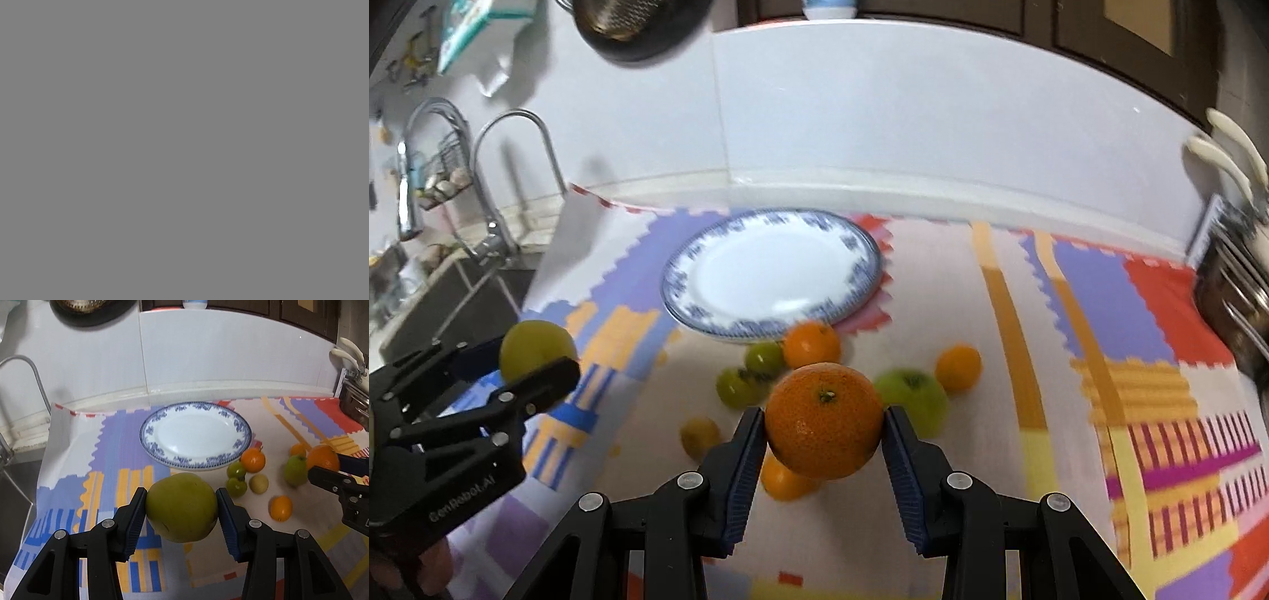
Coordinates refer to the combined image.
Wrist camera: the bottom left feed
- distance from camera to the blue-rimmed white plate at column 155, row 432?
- I'd estimate 33.4 centimetres.
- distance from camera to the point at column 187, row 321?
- I'd estimate 29.7 centimetres.
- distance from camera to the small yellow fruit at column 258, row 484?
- I'd estimate 21.6 centimetres.
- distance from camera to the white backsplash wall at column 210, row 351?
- I'd estimate 35.4 centimetres.
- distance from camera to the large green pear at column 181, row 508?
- I'd estimate 9.1 centimetres.
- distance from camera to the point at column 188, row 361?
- I'd estimate 36.6 centimetres.
